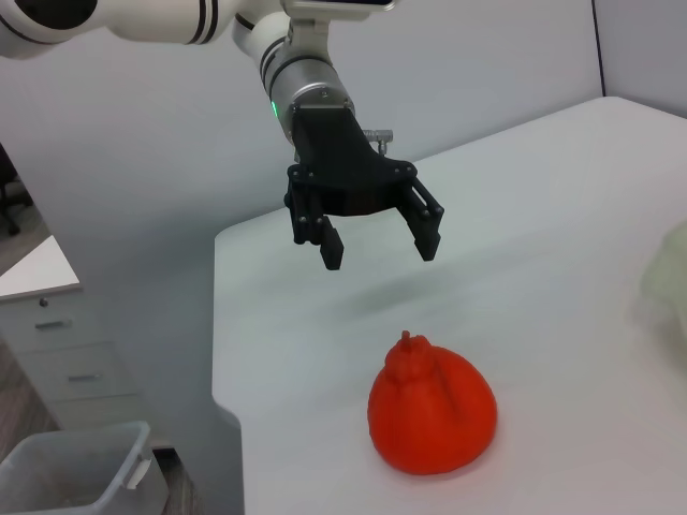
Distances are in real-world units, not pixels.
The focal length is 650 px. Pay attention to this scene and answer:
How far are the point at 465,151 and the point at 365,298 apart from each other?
0.366 meters

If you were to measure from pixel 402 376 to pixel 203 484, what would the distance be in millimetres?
832

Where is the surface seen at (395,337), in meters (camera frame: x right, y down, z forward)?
(0.039, 0.068, 0.559)

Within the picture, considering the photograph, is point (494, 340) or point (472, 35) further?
point (472, 35)

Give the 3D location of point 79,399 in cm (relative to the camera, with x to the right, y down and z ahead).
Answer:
(-71.2, 37.1, 172.5)

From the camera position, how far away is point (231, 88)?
2.745 feet

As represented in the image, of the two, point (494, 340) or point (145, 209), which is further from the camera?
point (145, 209)

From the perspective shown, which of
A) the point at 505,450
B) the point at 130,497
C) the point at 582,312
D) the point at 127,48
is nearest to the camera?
the point at 505,450

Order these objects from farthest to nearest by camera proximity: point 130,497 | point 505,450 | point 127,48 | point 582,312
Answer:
point 130,497, point 127,48, point 582,312, point 505,450

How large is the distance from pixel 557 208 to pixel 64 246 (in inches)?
25.11

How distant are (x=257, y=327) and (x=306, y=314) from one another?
0.170 ft

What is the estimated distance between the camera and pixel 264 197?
0.913 metres

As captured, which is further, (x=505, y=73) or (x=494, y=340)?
(x=505, y=73)

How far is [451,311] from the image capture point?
0.569 m

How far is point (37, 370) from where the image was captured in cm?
168.8

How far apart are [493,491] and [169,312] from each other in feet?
2.223

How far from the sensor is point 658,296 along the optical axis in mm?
444

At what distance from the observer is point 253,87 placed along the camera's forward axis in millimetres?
842

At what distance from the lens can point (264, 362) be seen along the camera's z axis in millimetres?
585

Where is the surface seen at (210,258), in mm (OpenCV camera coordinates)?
(-201, -1, 936)

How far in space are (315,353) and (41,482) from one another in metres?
1.418

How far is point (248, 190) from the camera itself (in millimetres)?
903

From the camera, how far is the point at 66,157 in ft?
2.737
